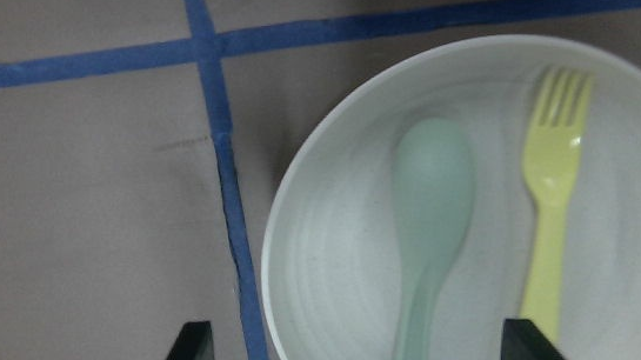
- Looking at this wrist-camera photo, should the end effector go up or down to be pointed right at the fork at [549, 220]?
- up
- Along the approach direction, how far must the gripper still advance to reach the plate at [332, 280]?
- ~0.094 meters
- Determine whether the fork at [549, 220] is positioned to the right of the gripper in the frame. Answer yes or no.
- yes
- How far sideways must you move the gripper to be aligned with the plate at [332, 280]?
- 0.007 meters to the left
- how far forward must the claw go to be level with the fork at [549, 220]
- ~0.086 meters
